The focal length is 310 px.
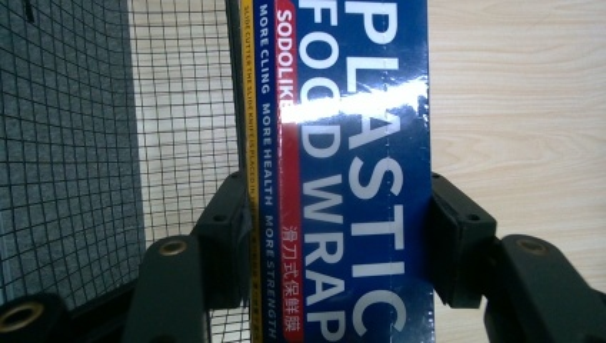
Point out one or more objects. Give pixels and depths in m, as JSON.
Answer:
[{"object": "basket", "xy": [86, 143], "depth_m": 0.904}, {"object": "box", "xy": [343, 172], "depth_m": 0.079}]

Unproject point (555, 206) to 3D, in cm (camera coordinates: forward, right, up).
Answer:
(39.7, 32.8, -4.6)

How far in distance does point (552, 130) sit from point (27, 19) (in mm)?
1218

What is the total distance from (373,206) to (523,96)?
41.5 centimetres

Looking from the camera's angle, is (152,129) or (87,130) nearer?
(152,129)

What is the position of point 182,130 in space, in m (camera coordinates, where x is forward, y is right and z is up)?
(0.327, -0.126, 0.043)

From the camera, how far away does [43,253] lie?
35.16 inches

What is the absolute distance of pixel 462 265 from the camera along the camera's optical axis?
72 mm

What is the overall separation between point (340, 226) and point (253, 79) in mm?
43

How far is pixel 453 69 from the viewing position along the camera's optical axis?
37.1 centimetres

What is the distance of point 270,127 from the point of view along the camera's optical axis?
0.078 meters

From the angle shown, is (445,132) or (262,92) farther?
(445,132)

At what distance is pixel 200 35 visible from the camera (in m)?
0.326

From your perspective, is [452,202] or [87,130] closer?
[452,202]

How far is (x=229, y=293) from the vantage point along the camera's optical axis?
73mm

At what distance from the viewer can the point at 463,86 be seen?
1.227 ft

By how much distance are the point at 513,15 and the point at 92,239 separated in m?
1.110

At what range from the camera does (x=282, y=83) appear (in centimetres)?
7.7
